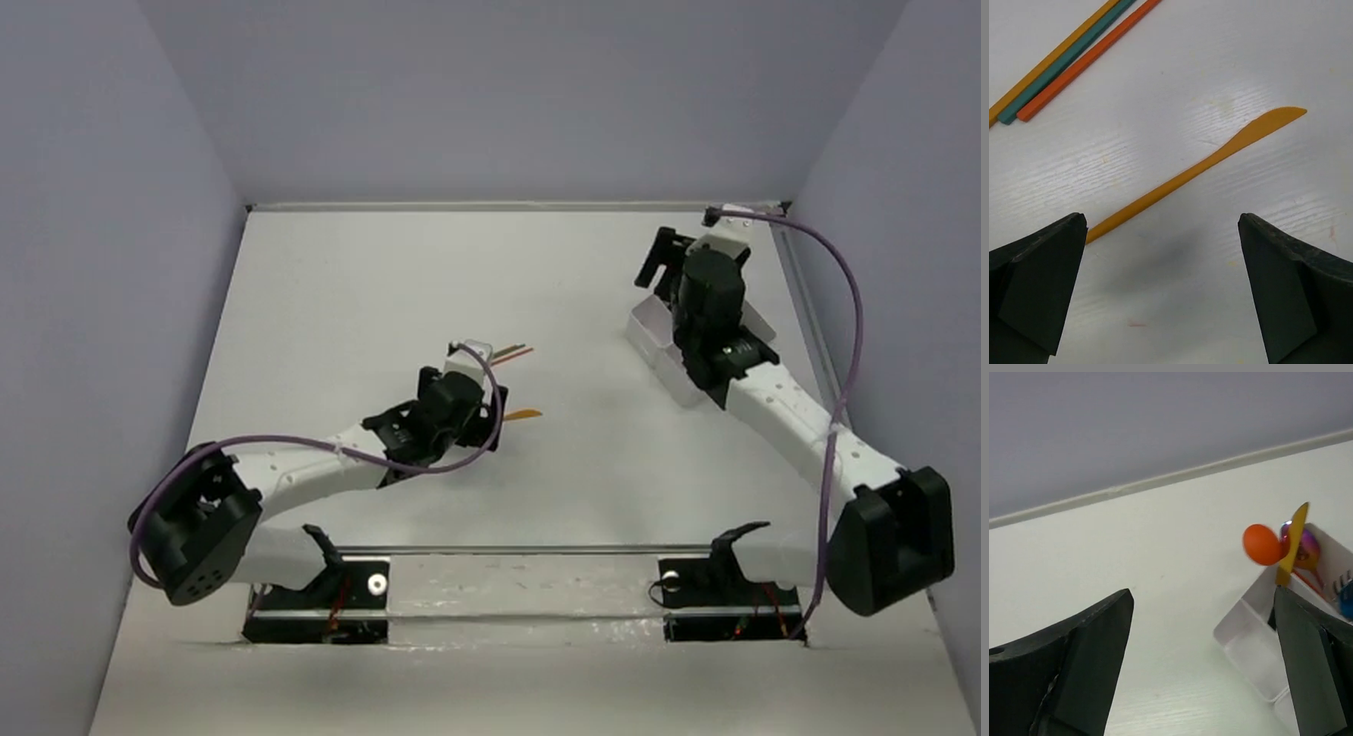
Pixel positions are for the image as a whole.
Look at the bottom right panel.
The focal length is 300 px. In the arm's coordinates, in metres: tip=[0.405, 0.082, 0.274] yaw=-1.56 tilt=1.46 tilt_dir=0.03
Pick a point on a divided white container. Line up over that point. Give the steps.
Divided white container: pixel (1249, 649)
Going straight down, the gripper lands at: (1248, 685)
Offset right in the image ≈ 0.005 m
Offset up in the image ≈ 0.042 m
Image right, in the arm's axes = (cos(yaw), sin(yaw)) = (cos(-1.56), sin(-1.56)) = (0.011, -1.000)
Image up, in the arm's axes = (-sin(yaw), cos(yaw)) = (1.000, 0.011)
Move = offset right × image right + offset up × image up = 0.005 × (0.011, -1.000) + 0.042 × (1.000, 0.011) = (0.042, -0.005) m
Target = tip + move = (0.405, 0.082) + (0.042, -0.005) = (0.447, 0.077) m
Distance to move = √(0.042² + (-0.005)²) = 0.042 m
Already lined up (within 0.02 m)? 0.042 ≥ 0.02, so no
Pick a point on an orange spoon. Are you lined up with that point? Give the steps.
Orange spoon: pixel (1260, 543)
Going straight down, the gripper lands at: (1248, 685)
Offset right in the image ≈ 0.031 m
Offset up in the image ≈ 0.100 m
Image right, in the arm's axes = (cos(yaw), sin(yaw)) = (cos(-1.56), sin(-1.56)) = (0.011, -1.000)
Image up, in the arm's axes = (-sin(yaw), cos(yaw)) = (1.000, 0.011)
Move = offset right × image right + offset up × image up = 0.031 × (0.011, -1.000) + 0.100 × (1.000, 0.011) = (0.100, -0.030) m
Target = tip + move = (0.405, 0.082) + (0.100, -0.030) = (0.505, 0.052) m
Distance to move = √(0.100² + (-0.030)²) = 0.104 m
Lined up (within 0.02 m)? 0.104 ≥ 0.02, so no
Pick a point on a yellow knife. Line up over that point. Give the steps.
Yellow knife: pixel (1294, 543)
Going straight down, the gripper lands at: (1248, 685)
Offset right in the image ≈ 0.063 m
Offset up in the image ≈ 0.100 m
Image right, in the arm's axes = (cos(yaw), sin(yaw)) = (cos(-1.56), sin(-1.56)) = (0.011, -1.000)
Image up, in the arm's axes = (-sin(yaw), cos(yaw)) = (1.000, 0.011)
Move = offset right × image right + offset up × image up = 0.063 × (0.011, -1.000) + 0.100 × (1.000, 0.011) = (0.101, -0.062) m
Target = tip + move = (0.405, 0.082) + (0.101, -0.062) = (0.506, 0.020) m
Distance to move = √(0.101² + (-0.062)²) = 0.119 m
Already lined up (within 0.02 m)? 0.119 ≥ 0.02, so no
